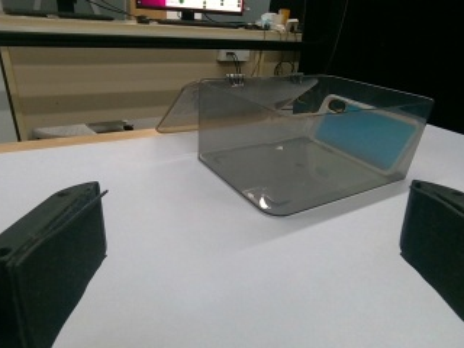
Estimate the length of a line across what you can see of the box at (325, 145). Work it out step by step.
Actual span ≈ 25.1 cm
Endpoints: (199, 145), (416, 145)
Span in the image = 416 − 199 = 217 px
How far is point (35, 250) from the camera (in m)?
0.061
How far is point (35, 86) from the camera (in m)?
1.263
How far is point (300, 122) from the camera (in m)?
0.253
